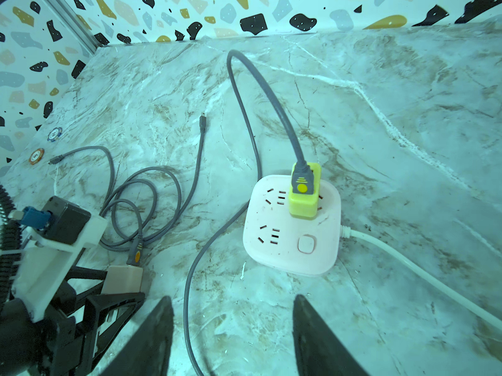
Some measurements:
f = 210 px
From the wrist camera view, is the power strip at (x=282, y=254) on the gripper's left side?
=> No
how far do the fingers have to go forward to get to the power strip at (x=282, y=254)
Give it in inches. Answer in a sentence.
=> Measured along the approach axis, the fingertips are short of the power strip at (x=282, y=254) by 4.0 inches.
